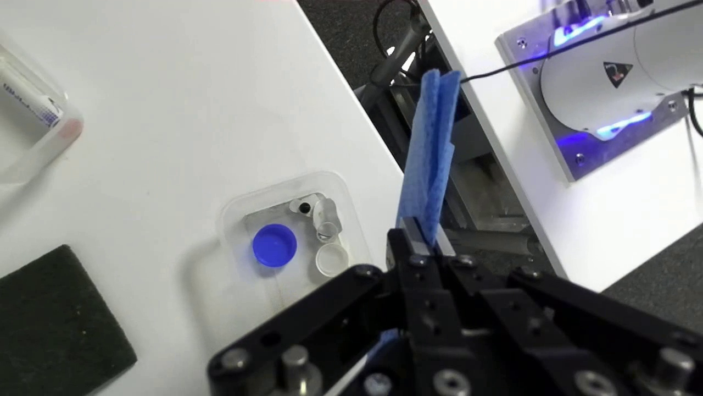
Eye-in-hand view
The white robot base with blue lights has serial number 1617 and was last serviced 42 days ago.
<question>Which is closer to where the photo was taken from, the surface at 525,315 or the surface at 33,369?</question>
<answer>The surface at 525,315</answer>
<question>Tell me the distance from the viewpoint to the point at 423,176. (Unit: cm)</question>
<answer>Roughly 16.3 centimetres</answer>
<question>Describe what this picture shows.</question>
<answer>A black gripper holds a folded blue cloth near a white table with a clear plastic container of small items, a dark square pad and another clear container, while a white robot base with blue lights sits on another white surface.</answer>
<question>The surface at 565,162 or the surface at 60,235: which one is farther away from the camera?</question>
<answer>The surface at 565,162</answer>
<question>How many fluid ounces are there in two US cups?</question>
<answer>There are 16 US fluid ounces in two US cups.</answer>
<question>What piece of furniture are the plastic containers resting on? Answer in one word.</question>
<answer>Table</answer>
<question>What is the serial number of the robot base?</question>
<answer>The serial number of the robot base is 1617.</answer>
